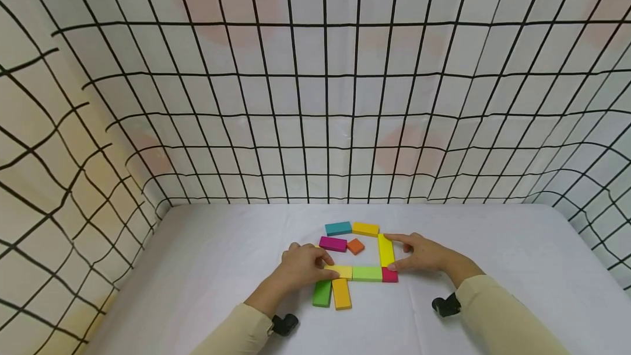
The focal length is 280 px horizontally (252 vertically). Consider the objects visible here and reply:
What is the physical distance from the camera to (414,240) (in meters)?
0.571

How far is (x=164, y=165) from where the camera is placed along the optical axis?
26.33 inches

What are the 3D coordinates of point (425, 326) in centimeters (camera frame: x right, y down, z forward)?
(19.9, 29.8, 49.2)

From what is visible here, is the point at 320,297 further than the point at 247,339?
Yes

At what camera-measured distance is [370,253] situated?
0.609 m

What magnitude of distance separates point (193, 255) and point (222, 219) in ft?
0.383

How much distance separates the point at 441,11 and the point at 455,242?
0.490m

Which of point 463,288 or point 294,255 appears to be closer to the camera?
point 463,288

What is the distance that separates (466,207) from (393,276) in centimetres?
29.7

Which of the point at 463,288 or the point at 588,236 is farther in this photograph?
the point at 588,236

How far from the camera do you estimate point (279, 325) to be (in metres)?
0.461

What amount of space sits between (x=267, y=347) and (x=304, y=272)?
0.147 metres

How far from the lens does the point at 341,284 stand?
55.0cm

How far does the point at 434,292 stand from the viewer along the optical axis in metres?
0.542

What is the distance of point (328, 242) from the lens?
0.626 metres

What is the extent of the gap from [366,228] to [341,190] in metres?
0.119

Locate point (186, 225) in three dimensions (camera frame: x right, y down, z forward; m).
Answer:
(-0.310, 0.130, 0.698)

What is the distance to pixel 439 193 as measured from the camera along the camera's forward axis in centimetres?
68.5

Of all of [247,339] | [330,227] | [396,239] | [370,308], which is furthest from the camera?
[330,227]

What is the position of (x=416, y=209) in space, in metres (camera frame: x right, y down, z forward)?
(0.258, 0.089, 0.699)

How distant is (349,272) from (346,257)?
3.7 cm

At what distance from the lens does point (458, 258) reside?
480 millimetres

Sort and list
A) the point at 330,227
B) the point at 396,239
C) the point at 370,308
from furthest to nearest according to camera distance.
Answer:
the point at 330,227 > the point at 396,239 > the point at 370,308
